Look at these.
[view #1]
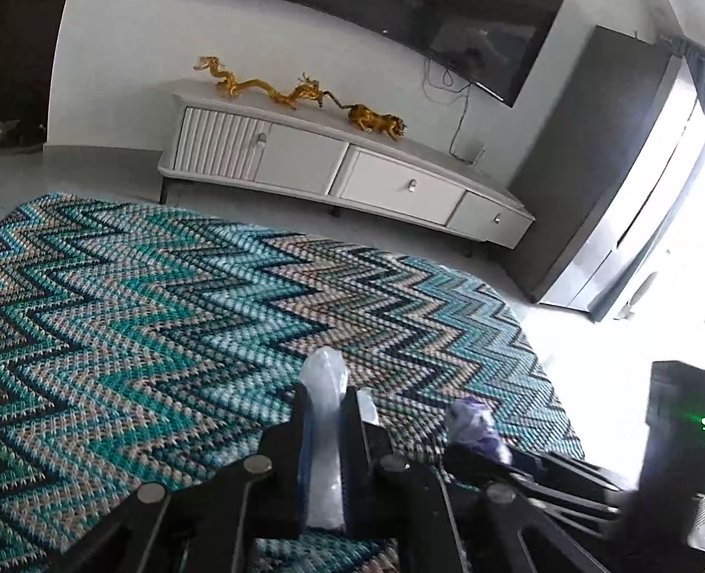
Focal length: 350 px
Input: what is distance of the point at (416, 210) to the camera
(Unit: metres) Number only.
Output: 1.48
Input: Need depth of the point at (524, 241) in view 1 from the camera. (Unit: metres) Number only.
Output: 1.82
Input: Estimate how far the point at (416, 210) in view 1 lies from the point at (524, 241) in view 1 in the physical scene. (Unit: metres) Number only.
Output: 0.79
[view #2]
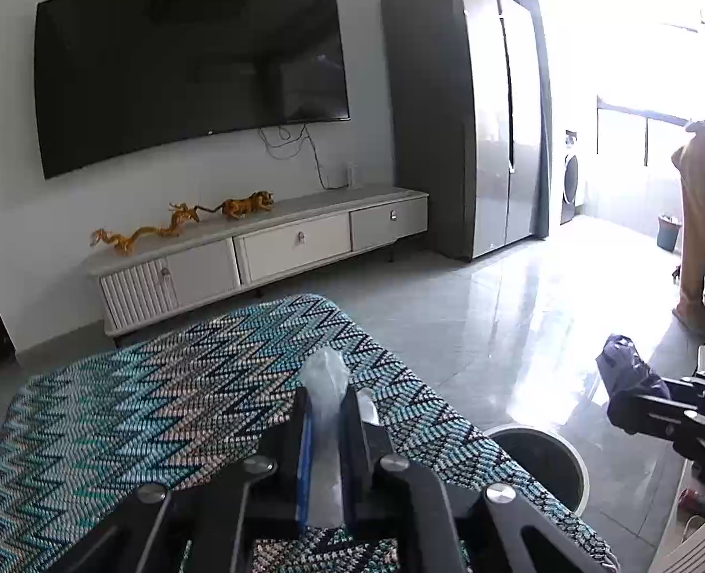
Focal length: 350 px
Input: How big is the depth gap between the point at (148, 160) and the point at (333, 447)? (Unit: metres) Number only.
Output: 1.17
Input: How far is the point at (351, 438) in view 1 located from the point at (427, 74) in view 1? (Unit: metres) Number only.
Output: 1.62
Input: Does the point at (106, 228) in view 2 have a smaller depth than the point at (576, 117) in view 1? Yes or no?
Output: yes
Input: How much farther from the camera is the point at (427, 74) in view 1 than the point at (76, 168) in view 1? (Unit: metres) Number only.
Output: 0.35
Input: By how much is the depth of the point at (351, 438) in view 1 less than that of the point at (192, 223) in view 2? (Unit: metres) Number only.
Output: 1.36
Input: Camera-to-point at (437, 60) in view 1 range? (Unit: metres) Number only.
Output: 1.24
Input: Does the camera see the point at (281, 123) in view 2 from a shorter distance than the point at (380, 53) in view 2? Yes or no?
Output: yes
